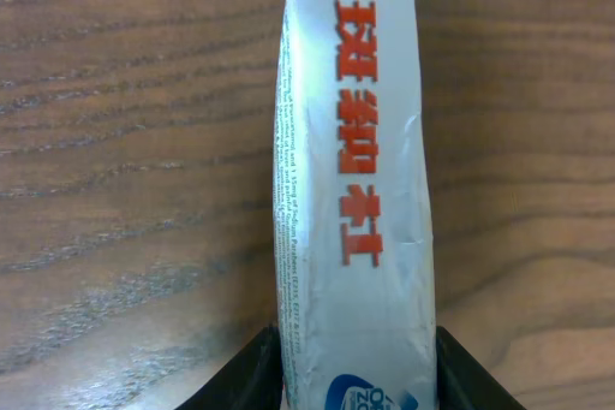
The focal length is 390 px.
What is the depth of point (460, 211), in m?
0.126
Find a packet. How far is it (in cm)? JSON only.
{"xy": [352, 217], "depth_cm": 8.0}
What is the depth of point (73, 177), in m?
0.104
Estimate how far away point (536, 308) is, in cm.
13.0
